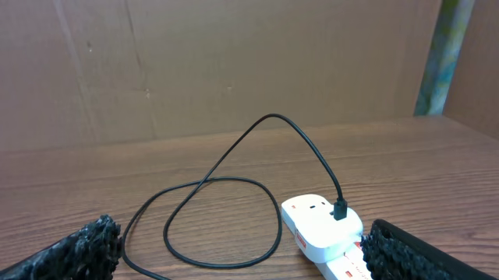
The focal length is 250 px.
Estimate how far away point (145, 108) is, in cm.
60.6
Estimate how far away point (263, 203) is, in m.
0.391
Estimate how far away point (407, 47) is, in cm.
59.8
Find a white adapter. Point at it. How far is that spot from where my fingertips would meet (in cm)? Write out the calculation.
Where the fingertips would meet: at (246, 231), depth ≈ 9.5 cm
White adapter: at (326, 236), depth ≈ 25.8 cm
Forward = object depth − fingertip depth = 25.8 − 9.5 = 16.3 cm
Right of the fingertips ≈ 8.1 cm
Down from the fingertips ≈ 6.6 cm
Total distance = √(forward² + right² + down²) = √(16.3² + 8.1² + 6.6²) = 19.4 cm
